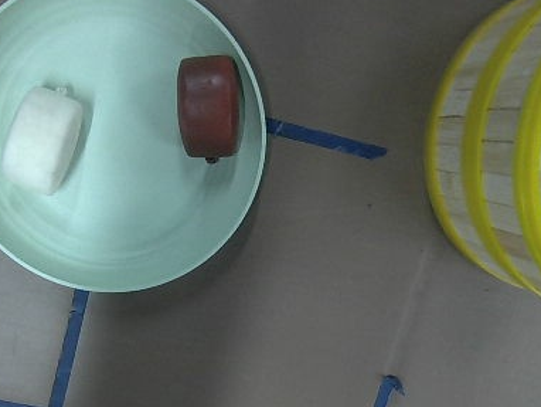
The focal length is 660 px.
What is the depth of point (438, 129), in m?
0.449
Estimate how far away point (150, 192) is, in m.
0.452
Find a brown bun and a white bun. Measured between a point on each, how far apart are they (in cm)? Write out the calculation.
Brown bun: at (213, 107), depth ≈ 40.3 cm
White bun: at (46, 139), depth ≈ 39.9 cm
Gap in the image plane ≈ 10.3 cm
Depth gap = 40.3 − 39.9 = 0.4 cm
Distance = √(gap in the image plane² + depth gap²) = √(10.3² + 0.4²) = 10.3 cm
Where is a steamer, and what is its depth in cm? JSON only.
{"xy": [526, 129], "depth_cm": 34.9}
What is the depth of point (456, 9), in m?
0.447
